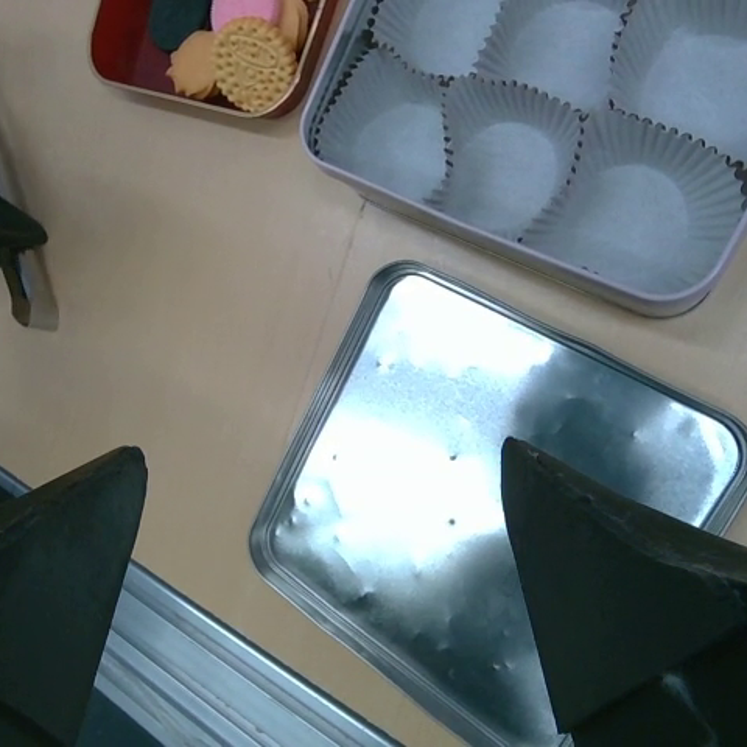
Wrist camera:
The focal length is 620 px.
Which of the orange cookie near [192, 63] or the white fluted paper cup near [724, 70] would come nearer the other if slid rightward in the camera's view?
The orange cookie.

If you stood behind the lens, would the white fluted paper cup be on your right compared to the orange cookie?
Yes.

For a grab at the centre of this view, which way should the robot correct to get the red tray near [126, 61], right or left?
Left.

